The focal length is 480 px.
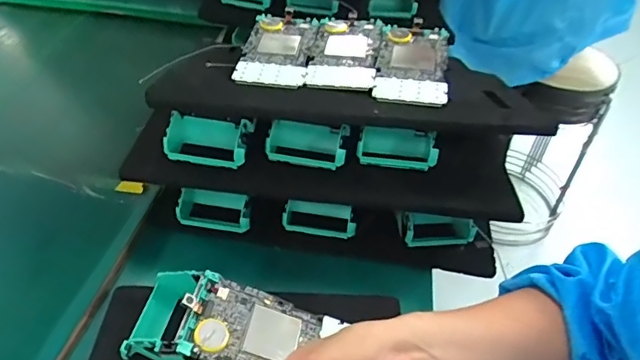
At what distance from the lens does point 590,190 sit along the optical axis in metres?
1.513

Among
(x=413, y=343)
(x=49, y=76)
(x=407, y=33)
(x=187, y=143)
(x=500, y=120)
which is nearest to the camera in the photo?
(x=413, y=343)

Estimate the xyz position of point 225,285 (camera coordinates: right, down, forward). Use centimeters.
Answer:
(-7.4, 8.3, 37.6)

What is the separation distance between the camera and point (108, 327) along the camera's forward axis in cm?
39.3

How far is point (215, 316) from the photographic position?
14.05 inches

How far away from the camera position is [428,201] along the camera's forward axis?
0.408m

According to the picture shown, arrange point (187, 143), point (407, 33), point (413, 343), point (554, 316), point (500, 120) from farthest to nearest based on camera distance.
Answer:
point (407, 33) > point (187, 143) > point (500, 120) > point (554, 316) > point (413, 343)

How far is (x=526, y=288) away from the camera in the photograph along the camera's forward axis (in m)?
0.393

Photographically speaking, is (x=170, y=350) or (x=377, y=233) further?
(x=377, y=233)

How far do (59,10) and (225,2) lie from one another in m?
0.399

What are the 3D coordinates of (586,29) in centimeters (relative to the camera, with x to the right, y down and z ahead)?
(58.1, -32.6, 103.5)

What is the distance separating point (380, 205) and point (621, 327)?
0.194m

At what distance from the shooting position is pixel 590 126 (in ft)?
4.232

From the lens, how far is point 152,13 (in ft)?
2.721

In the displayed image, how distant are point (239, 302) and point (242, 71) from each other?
20.8 cm

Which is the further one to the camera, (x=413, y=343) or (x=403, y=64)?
(x=403, y=64)

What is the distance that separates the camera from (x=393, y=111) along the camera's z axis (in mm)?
403

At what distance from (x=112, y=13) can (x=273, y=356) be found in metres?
0.728

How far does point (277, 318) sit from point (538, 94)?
104.3 centimetres

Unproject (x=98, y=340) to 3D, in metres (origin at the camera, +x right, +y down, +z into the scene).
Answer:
(-0.179, 0.130, 0.385)

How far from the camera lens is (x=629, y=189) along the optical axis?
1.543m

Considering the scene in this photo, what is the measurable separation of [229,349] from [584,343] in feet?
0.847

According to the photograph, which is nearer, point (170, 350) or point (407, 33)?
point (170, 350)
